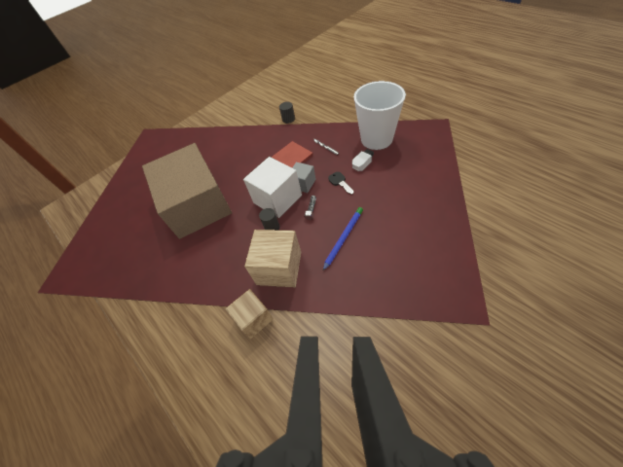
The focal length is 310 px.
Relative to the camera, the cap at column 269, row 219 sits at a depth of 0.414 metres.
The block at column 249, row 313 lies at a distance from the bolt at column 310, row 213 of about 0.164 metres.
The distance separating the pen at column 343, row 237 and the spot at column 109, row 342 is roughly 1.145 metres.
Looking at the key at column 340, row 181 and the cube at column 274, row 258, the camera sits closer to the cube.
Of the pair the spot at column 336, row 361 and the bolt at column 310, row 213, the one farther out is the bolt at column 310, row 213.
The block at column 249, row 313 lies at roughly 0.340 metres from the camera.
